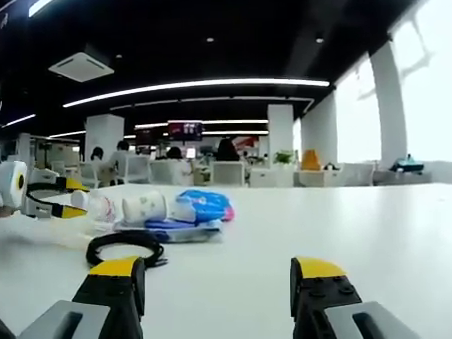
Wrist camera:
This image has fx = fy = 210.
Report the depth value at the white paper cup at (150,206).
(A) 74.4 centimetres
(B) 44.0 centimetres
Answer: (B)
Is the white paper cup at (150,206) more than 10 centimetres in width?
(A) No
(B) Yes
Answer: (A)
